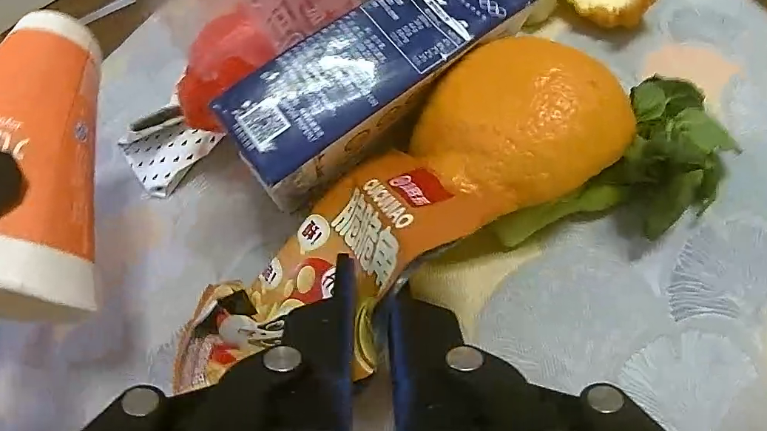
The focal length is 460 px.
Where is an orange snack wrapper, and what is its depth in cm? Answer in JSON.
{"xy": [398, 213], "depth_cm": 12.8}
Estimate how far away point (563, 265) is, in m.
0.144
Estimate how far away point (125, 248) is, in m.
0.206
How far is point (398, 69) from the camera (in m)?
0.155
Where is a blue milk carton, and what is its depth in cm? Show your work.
Location: (373, 66)
Edges: (345, 14), (412, 107)
Apparent size = √((412 − 345)² + (107 − 14)²) = 115 px
Physical size ≈ 4.1 cm
Depth = focal length × physical size ÷ apparent size = 460 × 4.1 ÷ 115 = 16.4 cm
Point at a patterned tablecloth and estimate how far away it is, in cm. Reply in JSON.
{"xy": [743, 310], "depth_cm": 11.0}
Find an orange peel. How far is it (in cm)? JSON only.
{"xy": [521, 125], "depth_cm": 13.6}
